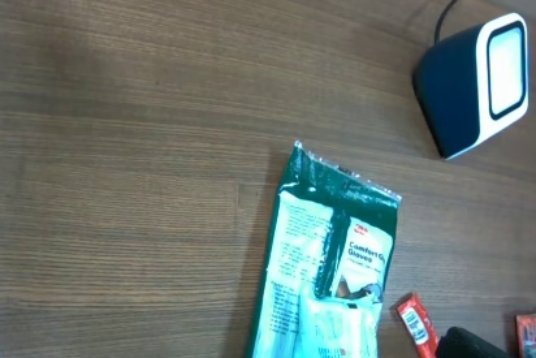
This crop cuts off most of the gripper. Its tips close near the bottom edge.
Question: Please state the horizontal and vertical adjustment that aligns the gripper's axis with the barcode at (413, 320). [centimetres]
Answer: Move 18.6 centimetres right and 20.4 centimetres down.

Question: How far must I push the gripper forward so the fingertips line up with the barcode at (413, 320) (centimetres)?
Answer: Looks like 24.3 centimetres.

